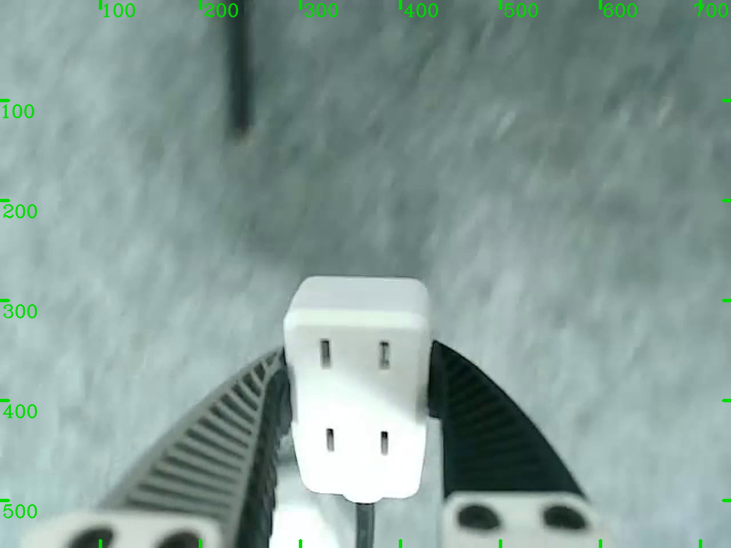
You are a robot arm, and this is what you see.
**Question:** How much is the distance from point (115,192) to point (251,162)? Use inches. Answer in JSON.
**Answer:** {"estimate_in": 1.6}

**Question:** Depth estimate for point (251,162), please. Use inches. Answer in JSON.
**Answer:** {"estimate_in": 5.5}

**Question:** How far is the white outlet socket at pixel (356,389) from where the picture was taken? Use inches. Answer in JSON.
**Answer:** {"estimate_in": 4.4}

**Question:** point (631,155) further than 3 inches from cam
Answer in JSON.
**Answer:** {"estimate": true}

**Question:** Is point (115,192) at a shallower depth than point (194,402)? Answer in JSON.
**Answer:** {"estimate": true}

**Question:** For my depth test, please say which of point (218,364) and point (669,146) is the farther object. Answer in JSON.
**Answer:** {"estimate": "point (218,364)"}

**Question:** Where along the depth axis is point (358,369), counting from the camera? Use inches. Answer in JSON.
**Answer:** {"estimate_in": 4.3}

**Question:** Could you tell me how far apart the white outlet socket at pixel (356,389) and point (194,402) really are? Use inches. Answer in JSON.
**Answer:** {"estimate_in": 3.2}

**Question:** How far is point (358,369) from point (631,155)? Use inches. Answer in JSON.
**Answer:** {"estimate_in": 3.4}

